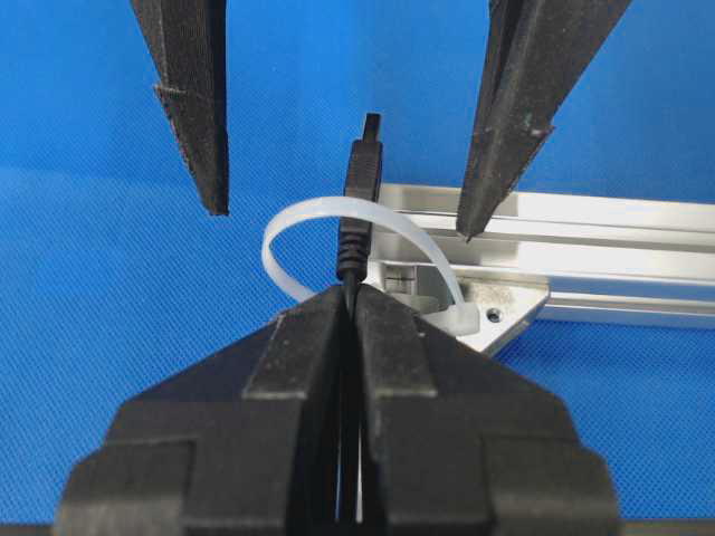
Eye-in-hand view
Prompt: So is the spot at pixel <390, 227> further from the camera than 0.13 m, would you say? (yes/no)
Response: Yes.

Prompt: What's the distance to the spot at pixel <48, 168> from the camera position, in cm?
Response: 25.4

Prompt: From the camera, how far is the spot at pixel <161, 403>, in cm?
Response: 8.2

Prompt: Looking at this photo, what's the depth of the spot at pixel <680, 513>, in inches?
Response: 7.8

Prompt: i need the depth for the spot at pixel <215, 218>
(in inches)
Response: 9.6

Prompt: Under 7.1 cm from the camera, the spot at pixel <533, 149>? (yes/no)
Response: No.

